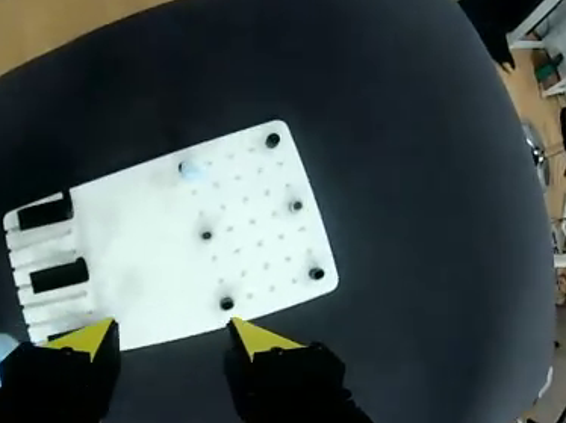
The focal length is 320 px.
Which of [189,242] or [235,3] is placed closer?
[189,242]

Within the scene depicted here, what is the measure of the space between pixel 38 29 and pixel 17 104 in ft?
4.251

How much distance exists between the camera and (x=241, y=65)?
298mm

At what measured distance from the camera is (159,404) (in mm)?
244

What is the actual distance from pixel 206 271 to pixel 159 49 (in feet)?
0.759

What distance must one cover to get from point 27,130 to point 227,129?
216mm

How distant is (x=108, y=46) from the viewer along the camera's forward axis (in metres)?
0.279

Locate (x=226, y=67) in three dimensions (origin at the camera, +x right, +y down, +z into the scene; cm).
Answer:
(-5.0, -14.4, 29.5)

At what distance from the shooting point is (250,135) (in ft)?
0.930

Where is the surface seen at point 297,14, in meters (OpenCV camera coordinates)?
(0.032, -0.221, 0.318)

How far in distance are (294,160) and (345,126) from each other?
68 millimetres

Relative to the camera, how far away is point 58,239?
240 mm

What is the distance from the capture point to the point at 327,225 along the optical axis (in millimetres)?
290

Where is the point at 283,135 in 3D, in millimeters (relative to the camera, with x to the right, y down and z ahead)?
(2, -69, 289)

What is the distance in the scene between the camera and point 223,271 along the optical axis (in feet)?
0.868

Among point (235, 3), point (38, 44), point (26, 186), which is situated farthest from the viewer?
point (38, 44)

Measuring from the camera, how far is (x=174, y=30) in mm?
292

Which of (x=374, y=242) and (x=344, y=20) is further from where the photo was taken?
(x=344, y=20)

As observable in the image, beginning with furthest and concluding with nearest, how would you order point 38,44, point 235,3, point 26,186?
point 38,44
point 235,3
point 26,186

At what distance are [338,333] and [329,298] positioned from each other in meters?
0.035

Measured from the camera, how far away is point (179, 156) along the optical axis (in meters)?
0.271

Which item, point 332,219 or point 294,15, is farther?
point 294,15

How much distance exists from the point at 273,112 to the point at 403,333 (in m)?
0.250
